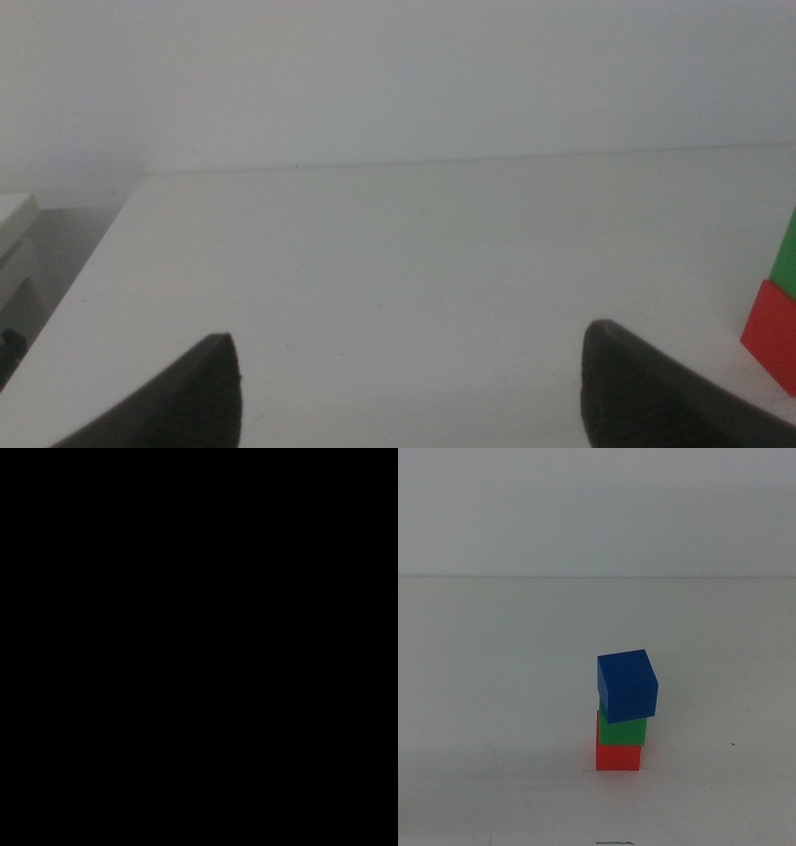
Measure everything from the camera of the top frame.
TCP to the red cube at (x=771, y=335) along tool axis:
20.3 cm.
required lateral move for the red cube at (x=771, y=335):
Right.
